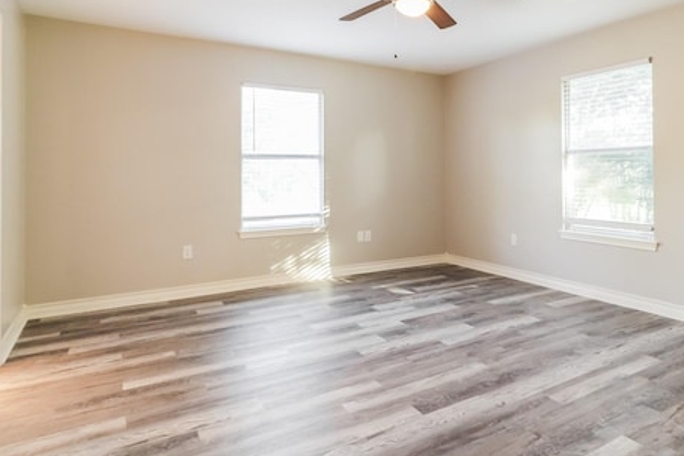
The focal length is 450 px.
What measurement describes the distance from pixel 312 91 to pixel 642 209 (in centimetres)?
350

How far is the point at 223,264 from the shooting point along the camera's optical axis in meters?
4.75

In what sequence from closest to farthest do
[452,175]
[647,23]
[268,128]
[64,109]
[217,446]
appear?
[217,446]
[647,23]
[64,109]
[268,128]
[452,175]

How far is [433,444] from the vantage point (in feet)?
6.46

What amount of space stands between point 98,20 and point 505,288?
445 centimetres

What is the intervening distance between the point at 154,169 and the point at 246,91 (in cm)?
119

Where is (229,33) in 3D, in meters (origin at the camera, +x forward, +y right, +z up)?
(4.20, -1.03, 1.82)

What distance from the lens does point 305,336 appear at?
3.37 metres

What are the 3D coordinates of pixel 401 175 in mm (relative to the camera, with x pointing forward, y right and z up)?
(5595, 769, 676)

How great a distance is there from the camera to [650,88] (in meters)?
3.41

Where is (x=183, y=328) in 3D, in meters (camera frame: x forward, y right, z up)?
(3.64, -1.17, -0.75)

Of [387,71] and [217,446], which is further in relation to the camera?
[387,71]

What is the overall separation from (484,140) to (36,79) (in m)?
4.40

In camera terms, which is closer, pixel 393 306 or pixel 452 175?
pixel 393 306

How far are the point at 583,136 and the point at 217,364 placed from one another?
3643mm

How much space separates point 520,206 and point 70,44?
454cm

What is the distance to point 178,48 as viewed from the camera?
14.4 ft

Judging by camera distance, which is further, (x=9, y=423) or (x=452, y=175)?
(x=452, y=175)

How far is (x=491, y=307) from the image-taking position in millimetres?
3844

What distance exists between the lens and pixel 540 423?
2067mm

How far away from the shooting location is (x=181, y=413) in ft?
7.79

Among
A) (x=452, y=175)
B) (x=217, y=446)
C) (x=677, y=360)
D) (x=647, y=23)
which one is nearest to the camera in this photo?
(x=217, y=446)

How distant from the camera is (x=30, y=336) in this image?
12.0ft
